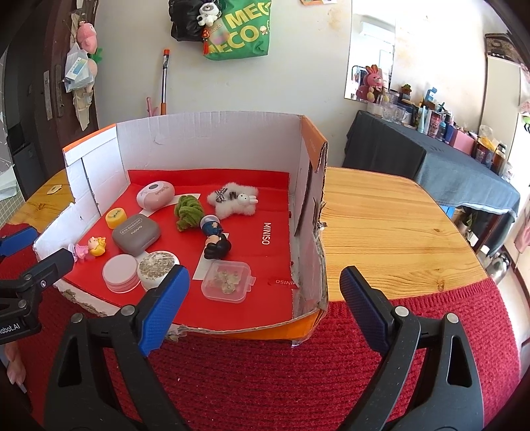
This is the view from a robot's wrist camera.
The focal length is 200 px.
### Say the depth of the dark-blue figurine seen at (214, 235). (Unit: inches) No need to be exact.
7 inches

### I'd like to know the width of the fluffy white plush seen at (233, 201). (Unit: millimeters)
61 millimeters

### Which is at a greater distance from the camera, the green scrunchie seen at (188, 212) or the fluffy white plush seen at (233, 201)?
the fluffy white plush

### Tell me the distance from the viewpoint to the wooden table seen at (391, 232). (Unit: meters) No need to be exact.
0.23 meters

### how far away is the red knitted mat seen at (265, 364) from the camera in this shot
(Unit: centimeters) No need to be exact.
11 centimeters

